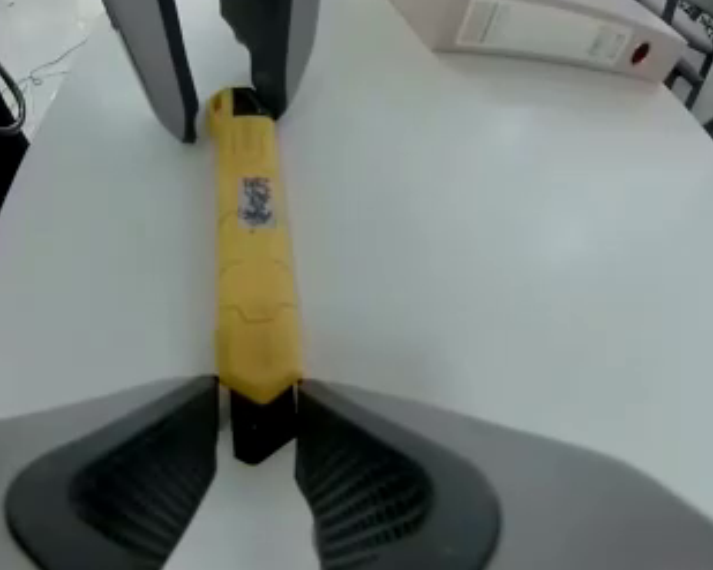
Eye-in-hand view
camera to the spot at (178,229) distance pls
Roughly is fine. 133 millimeters.
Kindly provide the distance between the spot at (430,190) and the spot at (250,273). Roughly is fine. 101 millimeters.
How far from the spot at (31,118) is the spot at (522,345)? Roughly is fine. 1739 millimeters.
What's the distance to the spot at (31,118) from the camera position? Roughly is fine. 916 millimeters.
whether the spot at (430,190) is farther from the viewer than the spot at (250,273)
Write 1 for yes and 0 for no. 1
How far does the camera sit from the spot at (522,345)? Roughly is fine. 148 millimeters.
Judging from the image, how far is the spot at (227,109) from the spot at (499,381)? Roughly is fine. 169 millimeters.
